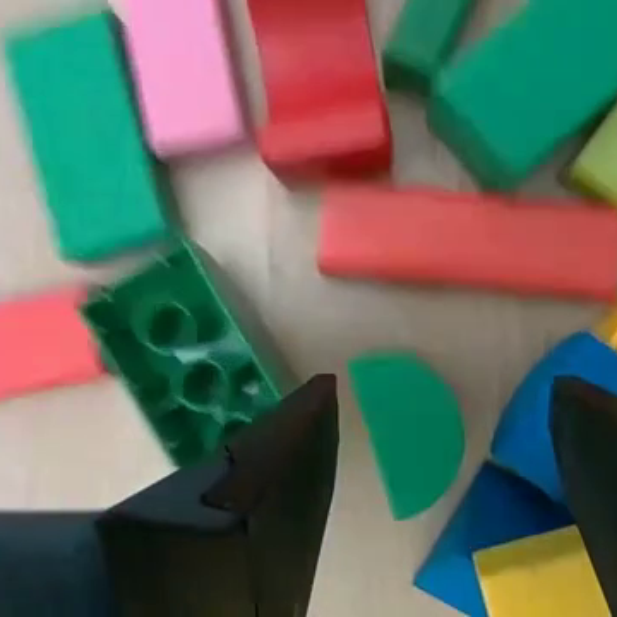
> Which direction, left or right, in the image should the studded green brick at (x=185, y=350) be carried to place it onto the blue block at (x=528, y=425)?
right
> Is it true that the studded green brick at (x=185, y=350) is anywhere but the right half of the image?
yes
